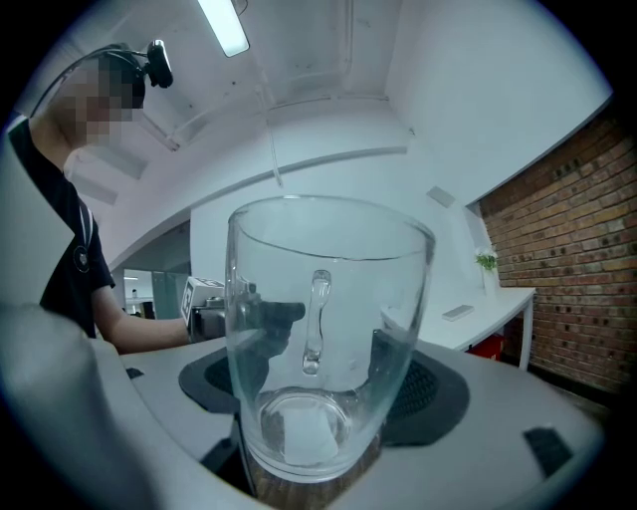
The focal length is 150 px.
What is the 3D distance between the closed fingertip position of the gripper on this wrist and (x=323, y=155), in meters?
1.382

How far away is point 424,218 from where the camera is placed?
1.053 metres

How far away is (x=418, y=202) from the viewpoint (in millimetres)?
1075

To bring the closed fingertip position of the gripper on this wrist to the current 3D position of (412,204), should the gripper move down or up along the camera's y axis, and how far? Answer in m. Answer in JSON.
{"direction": "up", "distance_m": 0.476}

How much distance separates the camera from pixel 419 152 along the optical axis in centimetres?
105.2

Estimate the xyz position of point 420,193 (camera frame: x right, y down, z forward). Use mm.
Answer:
(862, -535, 1085)

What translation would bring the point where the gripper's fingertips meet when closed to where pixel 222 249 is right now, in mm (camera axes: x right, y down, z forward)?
(-812, -111, 1034)

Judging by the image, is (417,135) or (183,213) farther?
(183,213)

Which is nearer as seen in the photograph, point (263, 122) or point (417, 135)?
point (417, 135)

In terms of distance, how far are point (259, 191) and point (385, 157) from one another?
117.6 cm

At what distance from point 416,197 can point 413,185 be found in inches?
4.68

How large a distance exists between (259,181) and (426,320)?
5.841 ft

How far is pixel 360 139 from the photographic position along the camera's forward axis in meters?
1.143

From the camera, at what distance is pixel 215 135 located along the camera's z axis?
1.351m

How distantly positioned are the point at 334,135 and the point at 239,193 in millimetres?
1029

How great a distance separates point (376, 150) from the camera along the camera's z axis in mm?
1147

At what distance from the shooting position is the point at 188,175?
1.288m

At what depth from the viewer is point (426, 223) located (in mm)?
1045

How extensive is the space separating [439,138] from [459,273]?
3.739 ft

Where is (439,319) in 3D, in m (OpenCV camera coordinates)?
(0.919, 0.481, 0.920)

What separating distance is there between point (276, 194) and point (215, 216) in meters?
0.615

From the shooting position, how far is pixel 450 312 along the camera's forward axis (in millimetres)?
802

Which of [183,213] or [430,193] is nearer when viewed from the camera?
[430,193]

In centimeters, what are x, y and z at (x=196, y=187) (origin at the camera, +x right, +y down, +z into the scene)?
(-129.2, -72.3, 123.8)

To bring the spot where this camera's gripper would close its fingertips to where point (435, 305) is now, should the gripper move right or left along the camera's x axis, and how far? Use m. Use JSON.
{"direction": "right", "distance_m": 0.884}
